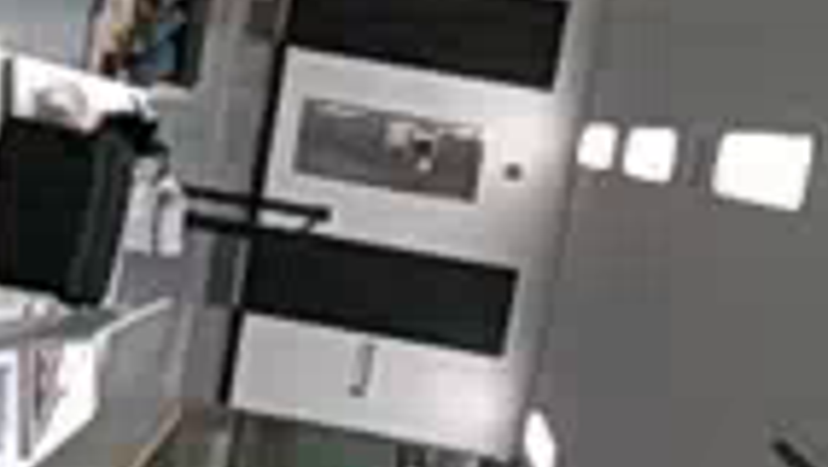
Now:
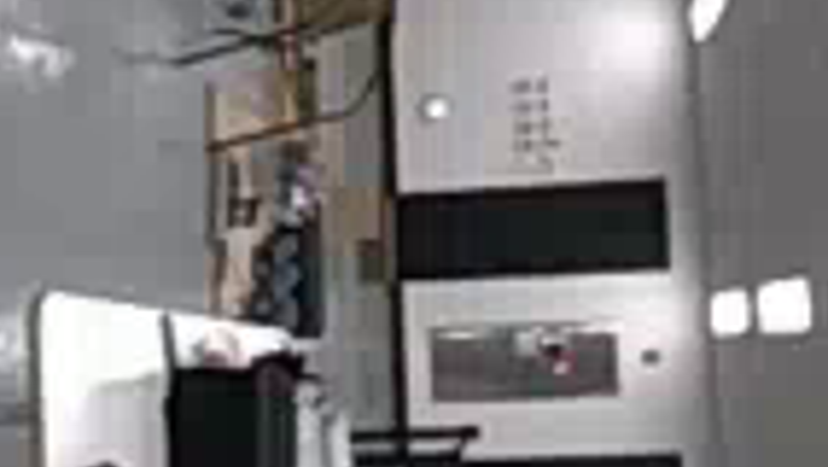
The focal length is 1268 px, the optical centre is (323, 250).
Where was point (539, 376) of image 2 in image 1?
[402, 168]
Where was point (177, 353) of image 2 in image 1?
[15, 100]
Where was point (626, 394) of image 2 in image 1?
[481, 202]
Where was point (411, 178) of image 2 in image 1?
out of view
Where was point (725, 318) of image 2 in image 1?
[592, 151]
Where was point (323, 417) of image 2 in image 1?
[160, 194]
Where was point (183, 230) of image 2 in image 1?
out of view
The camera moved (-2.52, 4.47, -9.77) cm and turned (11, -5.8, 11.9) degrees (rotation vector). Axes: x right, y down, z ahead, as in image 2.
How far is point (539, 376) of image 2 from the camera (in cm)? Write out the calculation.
Match in image 1: (402, 168)
Lens distortion: small
With the camera's turn undone = (402, 168) rotated by (-11, 5.8, -11.9) degrees = (539, 383)
Shift in y = 383 − 376 = 7 px, too small to triangulate
Depth by eye ≈ 812.4 cm
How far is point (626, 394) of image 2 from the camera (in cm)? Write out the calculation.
Match in image 1: (481, 202)
Lens distortion: small
With the camera's turn undone = (481, 202) rotated by (-11, 5.8, -11.9) degrees = (627, 401)
Shift in y = 401 − 394 = 7 px, too small to triangulate
Depth by eye ≈ 807.8 cm
